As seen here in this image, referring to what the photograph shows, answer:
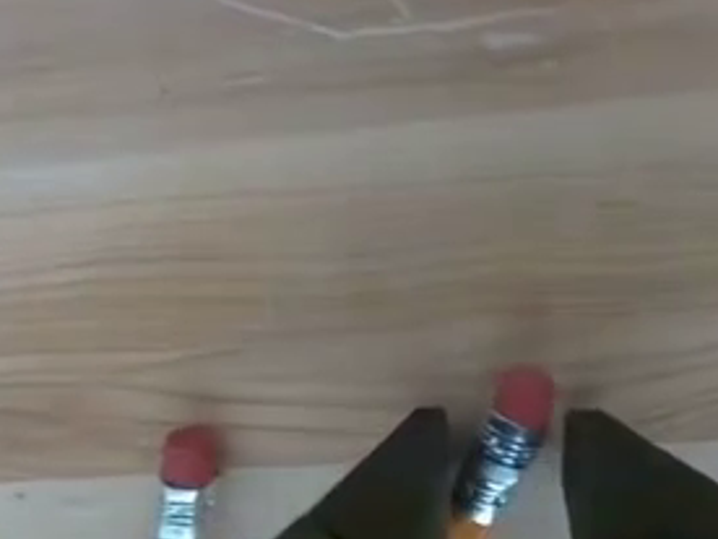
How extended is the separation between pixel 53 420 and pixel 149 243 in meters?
0.025

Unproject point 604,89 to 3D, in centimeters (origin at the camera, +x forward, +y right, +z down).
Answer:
(8.2, 2.4, -1.8)

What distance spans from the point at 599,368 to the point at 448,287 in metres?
0.019

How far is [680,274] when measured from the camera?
8.5 centimetres

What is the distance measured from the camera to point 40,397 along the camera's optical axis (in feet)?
0.324

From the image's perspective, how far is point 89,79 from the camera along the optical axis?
8.9cm

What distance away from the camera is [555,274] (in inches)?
3.43

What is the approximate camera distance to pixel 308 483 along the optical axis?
0.098m

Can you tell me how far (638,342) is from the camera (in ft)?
0.288

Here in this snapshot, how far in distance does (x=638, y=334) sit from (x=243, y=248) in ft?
0.141

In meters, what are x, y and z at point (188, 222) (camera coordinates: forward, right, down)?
(0.091, -0.018, -0.005)

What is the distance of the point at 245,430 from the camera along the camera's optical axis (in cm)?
9.7

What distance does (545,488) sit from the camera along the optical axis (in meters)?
0.099

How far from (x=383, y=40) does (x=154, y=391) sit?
0.046m

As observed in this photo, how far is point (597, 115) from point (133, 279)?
0.052m

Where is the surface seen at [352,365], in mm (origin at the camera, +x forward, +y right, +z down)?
(93, 0, 11)

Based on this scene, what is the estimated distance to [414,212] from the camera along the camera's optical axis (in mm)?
88
